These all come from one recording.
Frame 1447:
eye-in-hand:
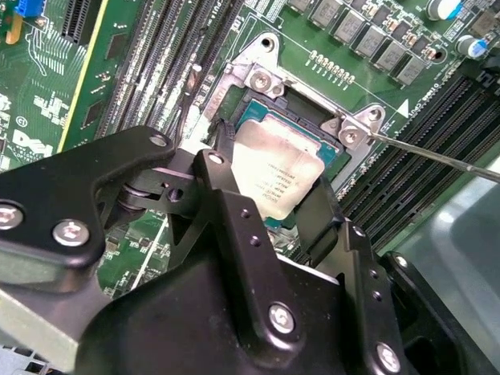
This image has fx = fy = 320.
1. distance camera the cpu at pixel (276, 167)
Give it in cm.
14.4 centimeters.
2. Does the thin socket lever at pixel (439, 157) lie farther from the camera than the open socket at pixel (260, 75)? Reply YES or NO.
NO.
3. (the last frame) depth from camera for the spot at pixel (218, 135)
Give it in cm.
13.5 centimeters.
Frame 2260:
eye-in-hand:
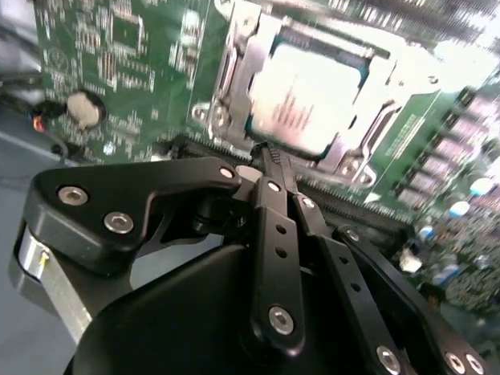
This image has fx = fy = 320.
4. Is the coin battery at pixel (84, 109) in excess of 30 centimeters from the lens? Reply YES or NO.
NO.
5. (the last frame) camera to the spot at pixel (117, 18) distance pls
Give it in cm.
15.2 centimeters.
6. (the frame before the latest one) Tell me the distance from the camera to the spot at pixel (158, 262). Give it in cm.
19.4 centimeters.
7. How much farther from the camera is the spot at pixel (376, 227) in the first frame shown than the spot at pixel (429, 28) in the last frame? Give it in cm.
4.9 centimeters.
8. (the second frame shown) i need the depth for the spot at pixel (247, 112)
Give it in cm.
15.6 centimeters.
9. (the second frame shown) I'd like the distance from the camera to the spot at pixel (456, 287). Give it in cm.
19.6 centimeters.
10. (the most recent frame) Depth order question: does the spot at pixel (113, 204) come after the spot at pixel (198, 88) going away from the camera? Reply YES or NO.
NO.
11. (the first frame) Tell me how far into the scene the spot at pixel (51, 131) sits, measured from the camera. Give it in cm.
15.1 centimeters.
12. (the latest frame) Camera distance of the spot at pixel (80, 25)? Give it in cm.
15.8 centimeters.
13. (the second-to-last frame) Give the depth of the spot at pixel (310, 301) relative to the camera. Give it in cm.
8.3 centimeters.
